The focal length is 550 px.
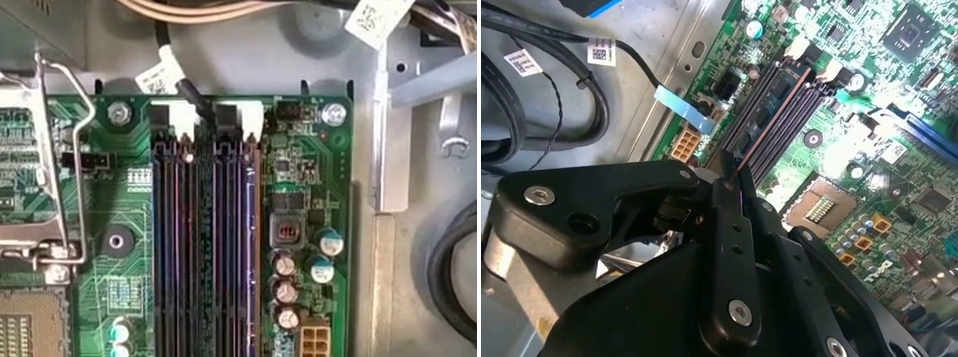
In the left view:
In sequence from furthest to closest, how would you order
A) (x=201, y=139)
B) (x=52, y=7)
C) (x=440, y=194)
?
(x=440, y=194), (x=201, y=139), (x=52, y=7)

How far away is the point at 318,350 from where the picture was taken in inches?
6.99

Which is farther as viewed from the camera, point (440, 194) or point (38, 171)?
point (440, 194)

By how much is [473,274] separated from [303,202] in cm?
7.5

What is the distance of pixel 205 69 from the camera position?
19.4cm

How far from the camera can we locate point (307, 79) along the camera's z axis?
0.20 m

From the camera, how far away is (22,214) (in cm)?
18.2

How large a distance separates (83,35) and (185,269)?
0.287 ft

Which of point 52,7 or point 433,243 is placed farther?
point 433,243

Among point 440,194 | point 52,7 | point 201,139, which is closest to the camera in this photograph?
point 52,7

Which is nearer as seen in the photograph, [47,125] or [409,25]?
[47,125]

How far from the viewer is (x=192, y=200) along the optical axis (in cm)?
18.0

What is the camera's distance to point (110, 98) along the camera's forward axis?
7.19 inches

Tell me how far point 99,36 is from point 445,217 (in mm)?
141

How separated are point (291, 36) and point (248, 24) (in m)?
0.02

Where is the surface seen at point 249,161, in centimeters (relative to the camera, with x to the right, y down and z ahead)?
(0.3, -0.5, 17.5)

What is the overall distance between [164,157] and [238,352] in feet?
0.22

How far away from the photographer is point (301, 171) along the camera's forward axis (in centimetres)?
18.7

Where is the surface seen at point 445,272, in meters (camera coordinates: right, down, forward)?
(0.077, 0.035, 0.200)

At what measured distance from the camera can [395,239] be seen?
20.3 cm

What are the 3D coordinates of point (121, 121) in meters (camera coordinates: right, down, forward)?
(-0.039, -0.019, 0.182)

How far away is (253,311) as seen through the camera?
0.17 m

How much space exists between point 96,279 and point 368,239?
9.9cm
